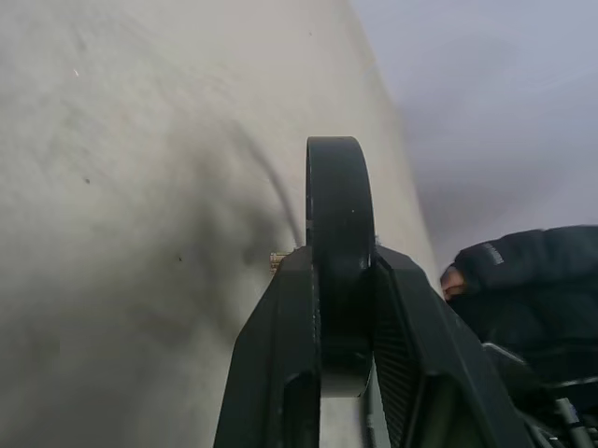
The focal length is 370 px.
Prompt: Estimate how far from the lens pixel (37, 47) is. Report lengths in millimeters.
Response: About 89mm.

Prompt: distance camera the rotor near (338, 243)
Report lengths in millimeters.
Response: About 83mm.

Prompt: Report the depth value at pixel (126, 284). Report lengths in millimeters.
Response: About 91mm.

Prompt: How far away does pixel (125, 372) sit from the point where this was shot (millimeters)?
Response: About 83mm.

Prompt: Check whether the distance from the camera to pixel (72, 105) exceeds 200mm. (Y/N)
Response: N.

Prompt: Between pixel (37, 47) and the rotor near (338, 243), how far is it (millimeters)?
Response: About 88mm.

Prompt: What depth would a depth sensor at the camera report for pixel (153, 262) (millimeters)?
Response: About 100mm.

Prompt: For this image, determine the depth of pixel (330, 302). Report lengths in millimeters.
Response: About 81mm.

